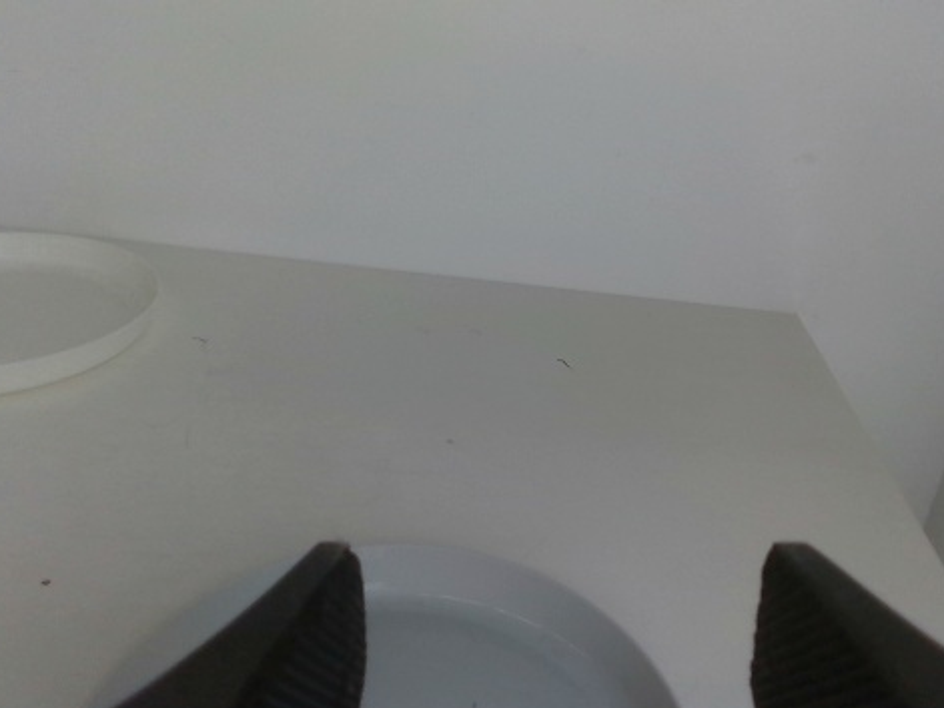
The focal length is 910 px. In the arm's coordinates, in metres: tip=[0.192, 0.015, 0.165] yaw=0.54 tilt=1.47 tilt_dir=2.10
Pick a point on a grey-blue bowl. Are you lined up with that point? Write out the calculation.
Grey-blue bowl: at (461, 662)
Where the gripper would land, going straight down: below the image
Error right in the image ~ -0.012 m
Error up in the image ~ 0.149 m
Image right, in the arm's axes = (cos(yaw), sin(yaw)) = (cos(0.54), sin(0.54)) = (0.858, 0.514)
Image up, in the arm's axes = (-sin(yaw), cos(yaw)) = (-0.514, 0.858)
Move = error right * image right + error up * image up = -0.012 * (0.858, 0.514) + 0.149 * (-0.514, 0.858) = (-0.087, 0.122) m
New position = tip + move = (0.192, 0.015) + (-0.087, 0.122) = (0.105, 0.137) m
Length of the move = sqrt((-0.087)**2 + 0.122**2) = 0.150 m
Lined up (within 0.02 m)? 0.150 >= 0.02, so no
